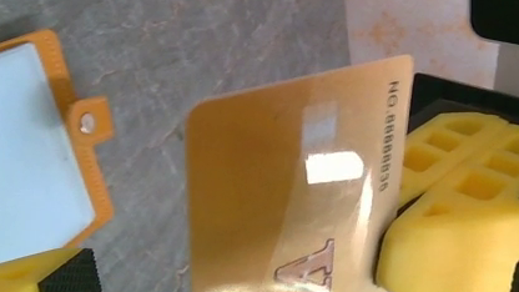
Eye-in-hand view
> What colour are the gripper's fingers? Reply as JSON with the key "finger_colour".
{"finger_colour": "yellow"}
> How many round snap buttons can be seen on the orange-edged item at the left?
One snap button.
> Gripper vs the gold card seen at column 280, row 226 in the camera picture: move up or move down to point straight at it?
up
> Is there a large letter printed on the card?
Yes, a letter A.
